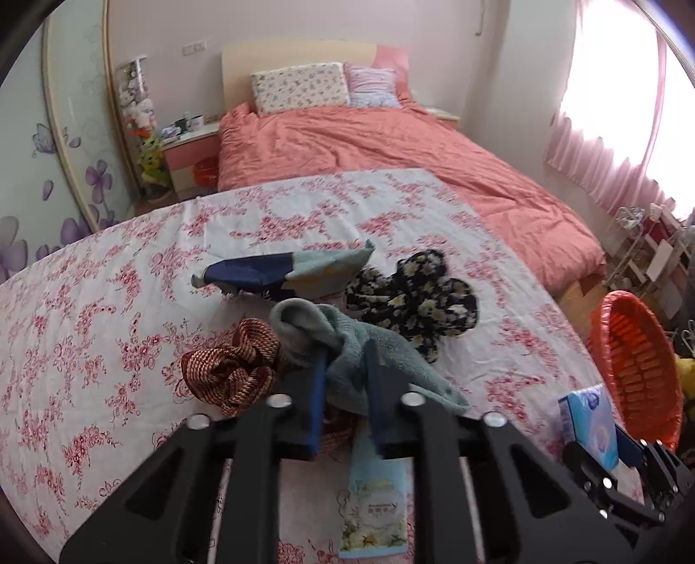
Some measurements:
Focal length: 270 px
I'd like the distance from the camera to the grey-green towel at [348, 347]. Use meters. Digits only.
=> 0.108
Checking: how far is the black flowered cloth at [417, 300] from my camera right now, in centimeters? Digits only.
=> 15.3
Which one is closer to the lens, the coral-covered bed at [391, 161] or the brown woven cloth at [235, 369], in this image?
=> brown woven cloth
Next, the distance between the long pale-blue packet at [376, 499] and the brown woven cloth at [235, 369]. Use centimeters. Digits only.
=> 10.1
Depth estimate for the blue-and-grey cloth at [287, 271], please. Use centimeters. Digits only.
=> 16.1
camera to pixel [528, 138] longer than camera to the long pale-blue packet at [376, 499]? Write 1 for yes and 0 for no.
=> 1
